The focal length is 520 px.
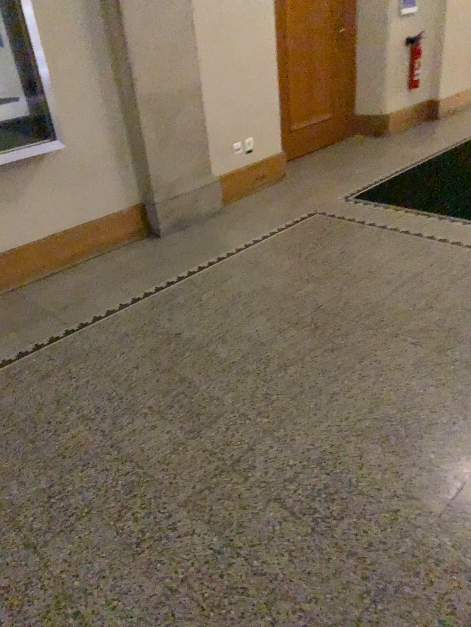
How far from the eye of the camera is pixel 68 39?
9.43ft

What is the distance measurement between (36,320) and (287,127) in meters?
2.92

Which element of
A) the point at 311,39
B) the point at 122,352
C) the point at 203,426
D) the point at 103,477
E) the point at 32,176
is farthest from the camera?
the point at 311,39

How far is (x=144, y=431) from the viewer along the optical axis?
1914 millimetres

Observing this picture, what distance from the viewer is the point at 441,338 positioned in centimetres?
222

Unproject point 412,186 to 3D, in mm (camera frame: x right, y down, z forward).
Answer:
(1343, -912, 3920)

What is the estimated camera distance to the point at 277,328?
2420 millimetres

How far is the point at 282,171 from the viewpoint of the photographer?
178 inches

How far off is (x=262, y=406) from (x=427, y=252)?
1.56m

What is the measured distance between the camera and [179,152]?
3.51m

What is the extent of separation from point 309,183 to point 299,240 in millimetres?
1122

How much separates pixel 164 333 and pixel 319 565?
4.44 ft

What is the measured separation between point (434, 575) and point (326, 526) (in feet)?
0.99

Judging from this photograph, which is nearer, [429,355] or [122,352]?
[429,355]

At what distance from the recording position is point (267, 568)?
1403 mm

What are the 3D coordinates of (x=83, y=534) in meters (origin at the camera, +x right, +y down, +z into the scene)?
(-0.45, 0.68, 1.55)

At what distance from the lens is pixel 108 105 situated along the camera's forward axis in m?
3.20

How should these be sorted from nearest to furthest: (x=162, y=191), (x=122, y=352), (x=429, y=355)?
(x=429, y=355), (x=122, y=352), (x=162, y=191)

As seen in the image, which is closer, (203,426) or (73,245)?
(203,426)

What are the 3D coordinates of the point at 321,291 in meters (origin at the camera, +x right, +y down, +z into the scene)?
(0.45, -0.08, 2.68)

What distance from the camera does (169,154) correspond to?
11.4 feet

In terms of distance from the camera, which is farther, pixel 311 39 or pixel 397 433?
pixel 311 39

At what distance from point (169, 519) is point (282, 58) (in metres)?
3.91
